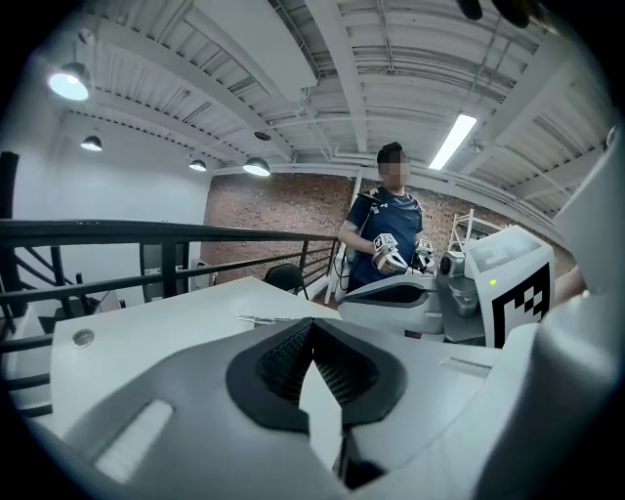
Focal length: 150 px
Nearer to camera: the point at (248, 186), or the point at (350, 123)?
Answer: the point at (350, 123)
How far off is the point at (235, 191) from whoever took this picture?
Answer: 4.5 m
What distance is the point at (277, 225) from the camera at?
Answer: 3.9 m
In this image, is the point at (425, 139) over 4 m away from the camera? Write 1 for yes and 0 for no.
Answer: 0
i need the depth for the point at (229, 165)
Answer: 4.8 m
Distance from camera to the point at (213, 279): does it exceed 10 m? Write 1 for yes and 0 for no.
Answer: 0
